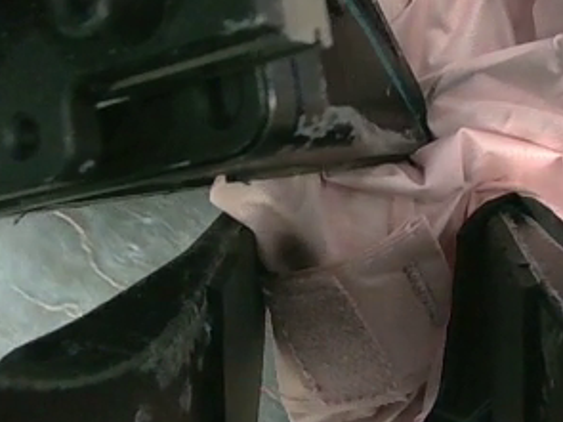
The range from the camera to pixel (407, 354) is 5.0 inches.
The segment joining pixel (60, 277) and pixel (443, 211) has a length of 3.3 inches.
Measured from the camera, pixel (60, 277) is 6.4 inches away.
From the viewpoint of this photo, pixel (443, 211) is 4.8 inches away.
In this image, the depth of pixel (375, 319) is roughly 4.9 inches.
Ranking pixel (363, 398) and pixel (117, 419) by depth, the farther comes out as pixel (363, 398).
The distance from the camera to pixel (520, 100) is 4.8 inches.
